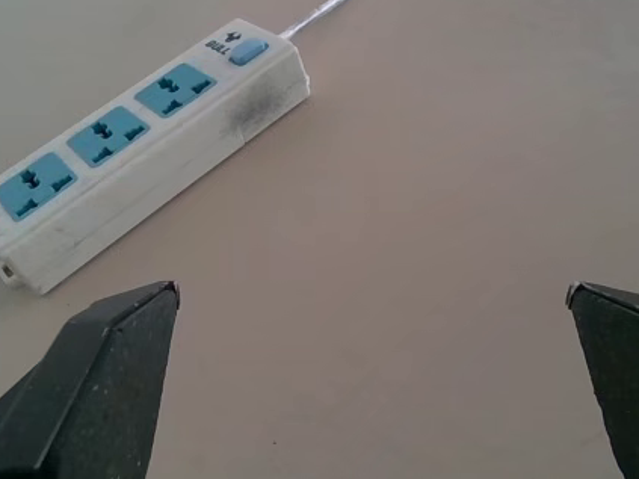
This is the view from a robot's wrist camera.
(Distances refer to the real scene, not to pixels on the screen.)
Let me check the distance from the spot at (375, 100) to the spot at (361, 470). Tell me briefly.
Roughly 199 mm.
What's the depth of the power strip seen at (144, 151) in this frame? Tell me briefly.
285 mm, roughly.
